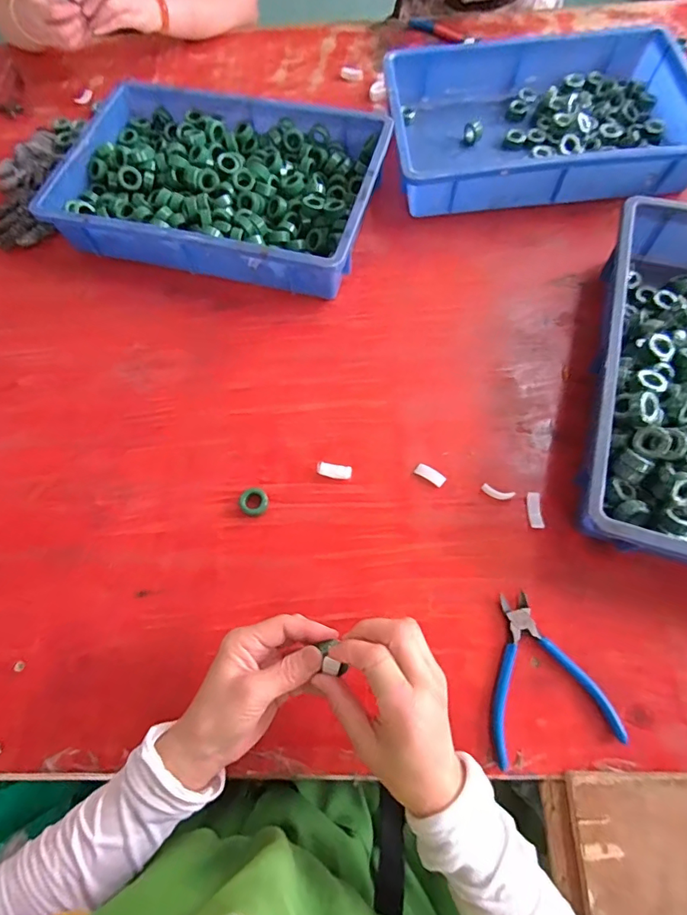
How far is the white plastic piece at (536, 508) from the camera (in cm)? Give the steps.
Edges: (531, 492), (537, 529)
Real size parallel to the image plane ≈ 4.1 cm
Size in pixels = √((537 − 531)² + (529 − 492)²) = 37 px
Focal length ≈ 460 px
Distance = focal length × real size / size in pixels = 460 × 4.1 / 37 = 51.0 cm
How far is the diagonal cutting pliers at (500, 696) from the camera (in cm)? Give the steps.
Edges: (503, 596), (503, 772)
Real size parallel to the image plane ≈ 16.6 cm
Size in pixels = 772 − 596 = 176 px
Distance = focal length × real size / size in pixels = 460 × 16.6 / 176 = 43.4 cm
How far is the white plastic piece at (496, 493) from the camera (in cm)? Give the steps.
Edges: (480, 487), (514, 497)
Real size parallel to the image plane ≈ 3.9 cm
Size in pixels = √((514 − 480)² + (497 − 487)²) = 35 px
Distance = focal length × real size / size in pixels = 460 × 3.9 / 35 = 51.3 cm
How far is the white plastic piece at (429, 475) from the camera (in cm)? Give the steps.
Edges: (415, 466), (444, 484)
Real size parallel to the image plane ≈ 3.8 cm
Size in pixels = √((444 − 415)² + (484 − 466)²) = 34 px
Distance = focal length × real size / size in pixels = 460 × 3.8 / 34 = 51.4 cm
